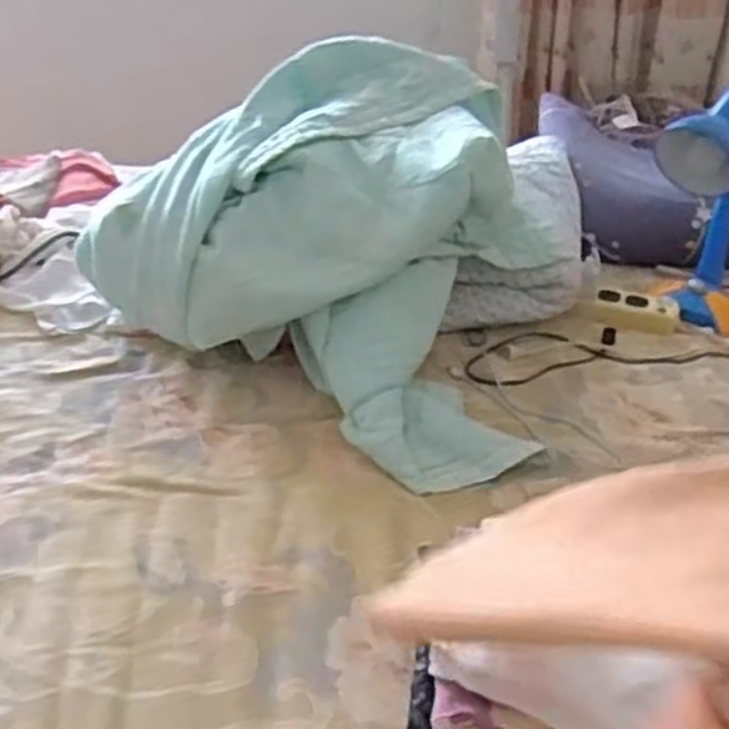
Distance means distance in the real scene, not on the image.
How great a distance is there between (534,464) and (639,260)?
2.340ft

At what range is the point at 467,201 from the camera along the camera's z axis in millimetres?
1201

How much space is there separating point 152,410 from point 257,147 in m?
0.369

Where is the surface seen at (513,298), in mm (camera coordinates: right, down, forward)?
(219, -97, 1402)

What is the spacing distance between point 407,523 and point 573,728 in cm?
33.5

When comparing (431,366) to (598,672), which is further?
(431,366)

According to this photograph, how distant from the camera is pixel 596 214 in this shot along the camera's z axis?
5.631ft

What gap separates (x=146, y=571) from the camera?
36.30 inches

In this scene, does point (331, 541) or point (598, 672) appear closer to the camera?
point (598, 672)

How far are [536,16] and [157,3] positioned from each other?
1060 millimetres

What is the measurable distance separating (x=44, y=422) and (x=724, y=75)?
6.920 ft

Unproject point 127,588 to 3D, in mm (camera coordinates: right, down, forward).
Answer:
(-222, 210, 899)

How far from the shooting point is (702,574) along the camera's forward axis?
0.582 metres

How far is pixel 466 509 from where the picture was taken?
1.053 metres

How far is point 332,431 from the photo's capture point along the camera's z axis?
117.4 centimetres

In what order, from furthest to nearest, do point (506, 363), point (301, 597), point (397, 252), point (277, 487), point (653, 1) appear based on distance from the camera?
point (653, 1) → point (506, 363) → point (397, 252) → point (277, 487) → point (301, 597)

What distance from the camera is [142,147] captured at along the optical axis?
2837mm

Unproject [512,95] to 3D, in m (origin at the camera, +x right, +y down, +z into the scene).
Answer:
(0.399, -0.725, 2.552)

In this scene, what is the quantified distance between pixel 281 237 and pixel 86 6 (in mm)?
1854

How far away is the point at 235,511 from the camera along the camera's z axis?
1036mm

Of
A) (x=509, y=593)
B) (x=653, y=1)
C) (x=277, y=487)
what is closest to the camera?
(x=509, y=593)

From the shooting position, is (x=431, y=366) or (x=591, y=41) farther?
(x=591, y=41)

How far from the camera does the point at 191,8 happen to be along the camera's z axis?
267.8 centimetres
